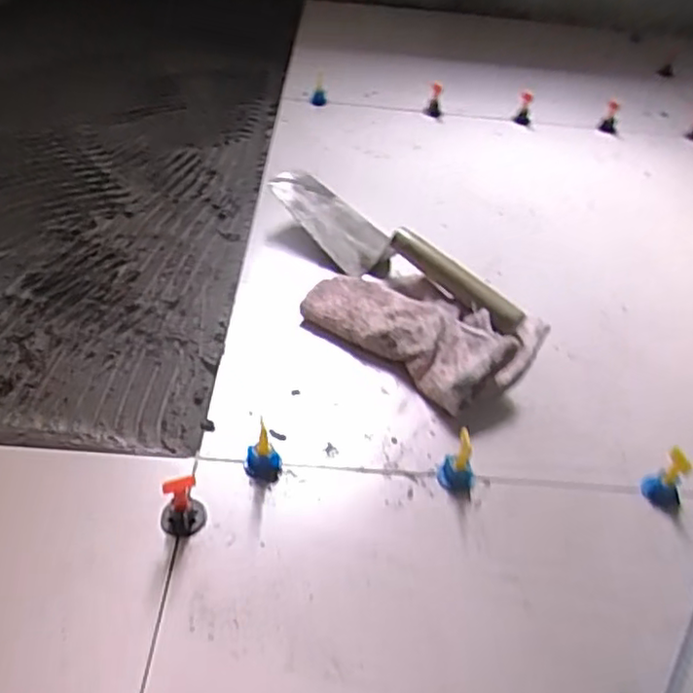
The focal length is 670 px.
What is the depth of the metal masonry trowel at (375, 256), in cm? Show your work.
Edge pixels: (270, 186), (519, 326)
Real size ≈ 33.8 cm
Size in the image = √((519 - 270)² + (326 - 186)²) = 286 px
Distance from the camera = focal length × real size / size in the image = 670 × 33.8 / 286 = 79.2 cm
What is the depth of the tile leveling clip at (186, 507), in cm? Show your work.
Edge pixels: (184, 475), (184, 537)
Real size ≈ 5.0 cm
Size in the image = 537 - 475 = 62 px
Distance from the camera = focal length × real size / size in the image = 670 × 5.0 / 62 = 54.0 cm
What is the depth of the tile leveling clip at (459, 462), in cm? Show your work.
Edge pixels: (463, 427), (463, 495)
Real size ≈ 5.9 cm
Size in the image = 495 - 427 = 68 px
Distance from the camera = focal length × real size / size in the image = 670 × 5.9 / 68 = 58.1 cm
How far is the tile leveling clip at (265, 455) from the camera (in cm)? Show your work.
Edge pixels: (261, 419), (261, 483)
Real size ≈ 5.6 cm
Size in the image = 483 - 419 = 64 px
Distance from the camera = focal length × real size / size in the image = 670 × 5.6 / 64 = 58.6 cm
